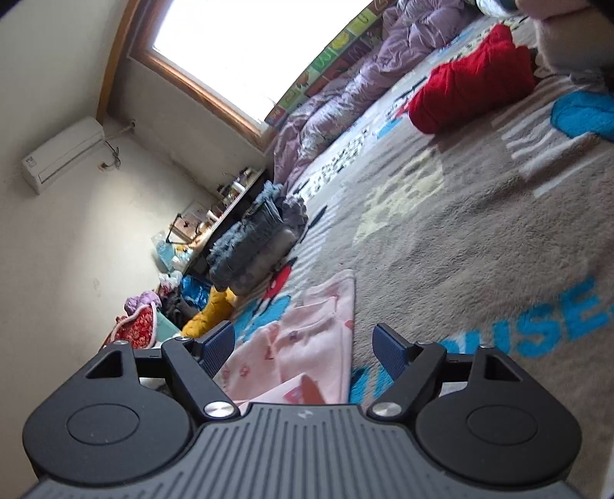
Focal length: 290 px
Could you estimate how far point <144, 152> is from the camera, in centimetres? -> ~225.0 cm.
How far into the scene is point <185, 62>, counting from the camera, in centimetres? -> ~172.4 cm.
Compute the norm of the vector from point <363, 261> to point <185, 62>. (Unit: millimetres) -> ~2324 mm.
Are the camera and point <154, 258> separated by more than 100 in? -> No.
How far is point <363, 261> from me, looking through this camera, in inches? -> ~11.9 in.
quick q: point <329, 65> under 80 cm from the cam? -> No.
